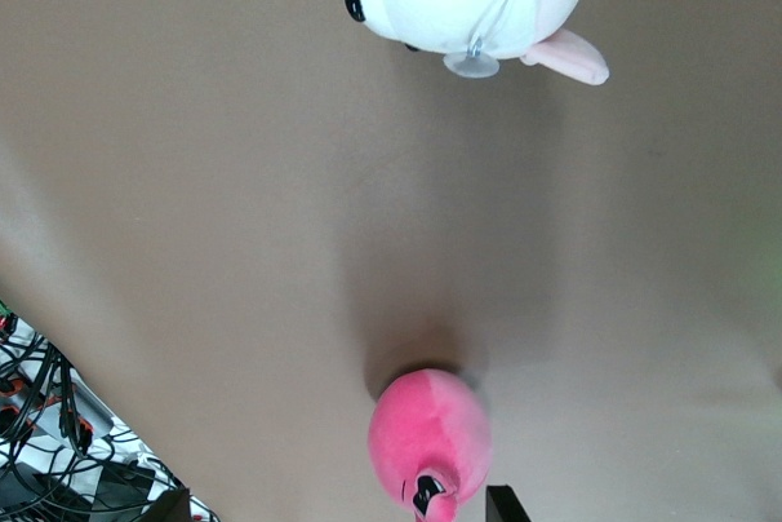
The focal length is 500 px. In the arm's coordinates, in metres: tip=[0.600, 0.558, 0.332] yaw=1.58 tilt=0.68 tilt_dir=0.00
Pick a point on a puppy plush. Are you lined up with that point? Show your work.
Puppy plush: pixel (472, 26)
Going straight down, the gripper lands at: (354, 96)
Error right in the image ≈ 0.058 m
Error up in the image ≈ 0.089 m
Image right, in the arm's axes = (cos(yaw), sin(yaw)) = (cos(1.58), sin(1.58)) = (-0.009, 1.000)
Image up, in the arm's axes = (-sin(yaw), cos(yaw)) = (-1.000, -0.009)
Move = error right × image right + error up × image up = 0.058 × (-0.009, 1.000) + 0.089 × (-1.000, -0.009) = (-0.090, 0.057) m
Target = tip + move = (0.600, 0.558) + (-0.090, 0.057) = (0.510, 0.615) m
Distance to move = √((-0.090)² + 0.057²) = 0.107 m
Lined up (within 0.02 m)? 0.107 ≥ 0.02, so no
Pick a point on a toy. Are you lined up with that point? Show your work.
Toy: pixel (430, 441)
Going straight down, the gripper lands at: (354, 96)
Error right in the image ≈ 0.073 m
Error up in the image ≈ -0.310 m
Image right, in the arm's axes = (cos(yaw), sin(yaw)) = (cos(1.58), sin(1.58)) = (-0.009, 1.000)
Image up, in the arm's axes = (-sin(yaw), cos(yaw)) = (-1.000, -0.009)
Move = error right × image right + error up × image up = 0.073 × (-0.009, 1.000) + (-0.310) × (-1.000, -0.009) = (0.309, 0.076) m
Target = tip + move = (0.600, 0.558) + (0.309, 0.076) = (0.909, 0.634) m
Distance to move = √(0.309² + 0.076²) = 0.318 m
Lined up (within 0.02 m)? 0.318 ≥ 0.02, so no
